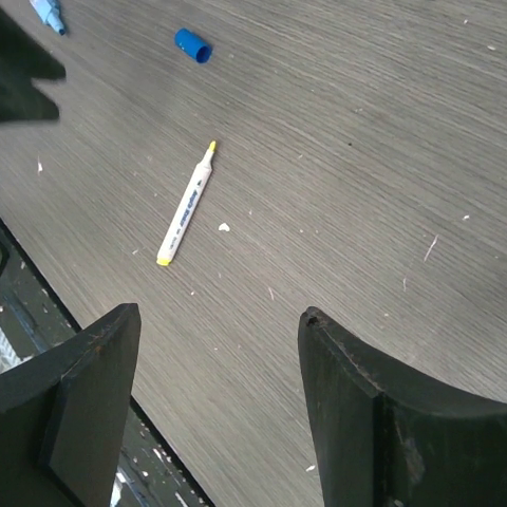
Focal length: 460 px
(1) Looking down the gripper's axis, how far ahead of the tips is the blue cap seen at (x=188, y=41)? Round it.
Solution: about 11 inches
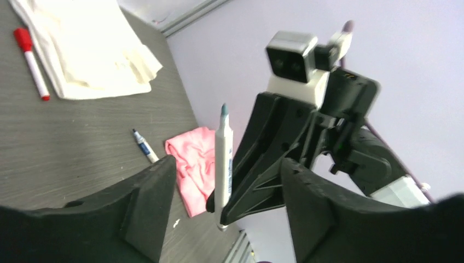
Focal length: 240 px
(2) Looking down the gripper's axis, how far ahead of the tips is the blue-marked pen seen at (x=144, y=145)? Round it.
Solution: about 8 inches
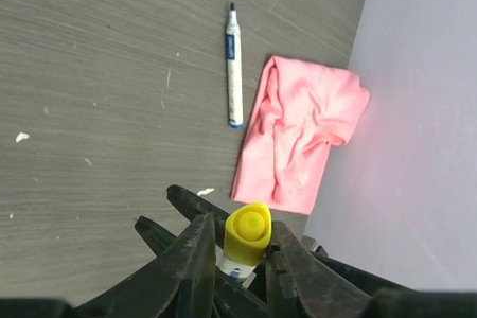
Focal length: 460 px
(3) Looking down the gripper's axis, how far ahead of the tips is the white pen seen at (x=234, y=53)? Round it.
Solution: about 13 inches
